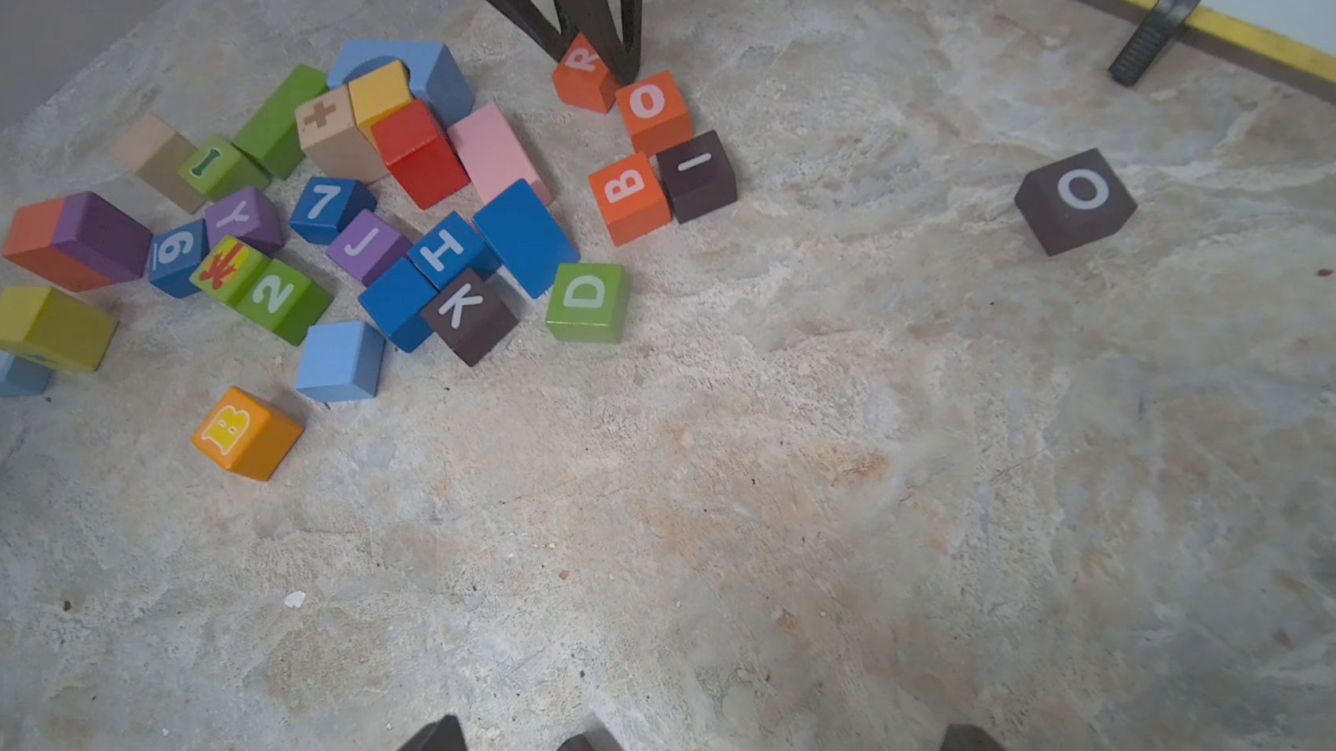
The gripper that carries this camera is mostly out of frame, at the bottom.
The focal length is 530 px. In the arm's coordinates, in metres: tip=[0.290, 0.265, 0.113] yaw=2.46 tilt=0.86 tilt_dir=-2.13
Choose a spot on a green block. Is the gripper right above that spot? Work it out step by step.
Green block: at (591, 290)
Going straight down, the gripper lands at: (744, 714)
Offset right in the image ≈ -0.062 m
Offset up in the image ≈ 0.159 m
Image right, in the arm's axes = (cos(yaw), sin(yaw)) = (cos(2.46), sin(2.46)) = (-0.777, 0.630)
Image up, in the arm's axes = (-sin(yaw), cos(yaw)) = (-0.630, -0.777)
Move = offset right × image right + offset up × image up = -0.062 × (-0.777, 0.630) + 0.159 × (-0.630, -0.777) = (-0.052, -0.163) m
Target = tip + move = (0.290, 0.265) + (-0.052, -0.163) = (0.238, 0.102) m
Length of the move = √((-0.052)² + (-0.163)²) = 0.171 m
Lined up (within 0.02 m)? 0.171 ≥ 0.02, so no
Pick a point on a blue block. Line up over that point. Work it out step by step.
Blue block: at (332, 201)
Going straight down, the gripper lands at: (744, 714)
Offset right in the image ≈ -0.204 m
Offset up in the image ≈ 0.222 m
Image right, in the arm's axes = (cos(yaw), sin(yaw)) = (cos(2.46), sin(2.46)) = (-0.777, 0.630)
Image up, in the arm's axes = (-sin(yaw), cos(yaw)) = (-0.630, -0.777)
Move = offset right × image right + offset up × image up = -0.204 × (-0.777, 0.630) + 0.222 × (-0.630, -0.777) = (0.019, -0.301) m
Target = tip + move = (0.290, 0.265) + (0.019, -0.301) = (0.309, -0.036) m
Length of the move = √(0.019² + (-0.301)²) = 0.302 m
Lined up before moving (within 0.02 m)? 0.302 ≥ 0.02, so no
